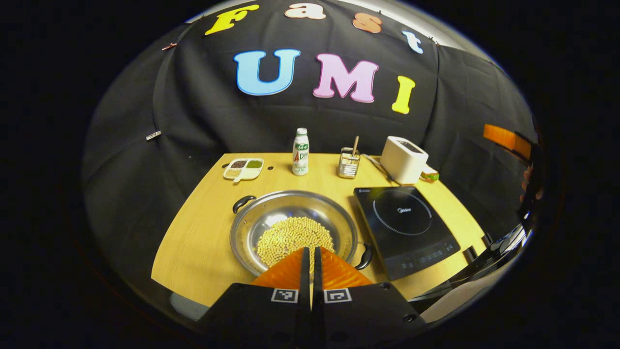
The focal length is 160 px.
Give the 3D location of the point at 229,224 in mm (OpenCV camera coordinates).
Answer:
(-230, 151, 379)

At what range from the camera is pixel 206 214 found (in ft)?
1.288

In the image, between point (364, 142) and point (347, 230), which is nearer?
point (347, 230)

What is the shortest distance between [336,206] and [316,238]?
105mm

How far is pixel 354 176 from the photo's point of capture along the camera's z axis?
616 millimetres

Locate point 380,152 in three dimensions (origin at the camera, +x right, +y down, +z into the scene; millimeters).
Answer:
(470, -189, 947)

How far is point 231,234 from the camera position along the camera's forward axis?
0.928 ft

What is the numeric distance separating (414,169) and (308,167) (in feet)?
1.516

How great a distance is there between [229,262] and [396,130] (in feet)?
3.671

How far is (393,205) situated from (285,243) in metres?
0.328

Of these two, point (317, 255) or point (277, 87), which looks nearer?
point (317, 255)

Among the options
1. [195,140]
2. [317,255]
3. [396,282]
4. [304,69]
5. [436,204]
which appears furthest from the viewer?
[195,140]

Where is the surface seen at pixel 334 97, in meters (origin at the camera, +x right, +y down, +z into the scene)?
(0.130, -0.480, 0.716)

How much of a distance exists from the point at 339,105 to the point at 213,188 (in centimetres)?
75.4

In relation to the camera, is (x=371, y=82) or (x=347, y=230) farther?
(x=371, y=82)

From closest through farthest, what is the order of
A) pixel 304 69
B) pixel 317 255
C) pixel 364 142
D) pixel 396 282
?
pixel 317 255 → pixel 396 282 → pixel 304 69 → pixel 364 142

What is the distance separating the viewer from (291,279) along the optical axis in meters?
0.080

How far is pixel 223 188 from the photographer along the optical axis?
508 mm

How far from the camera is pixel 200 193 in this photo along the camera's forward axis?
0.466m

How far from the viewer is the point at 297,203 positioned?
41.1 centimetres

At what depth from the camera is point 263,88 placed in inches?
25.00

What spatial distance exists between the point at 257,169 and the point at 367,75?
79.7 cm

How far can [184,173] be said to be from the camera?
0.731 metres
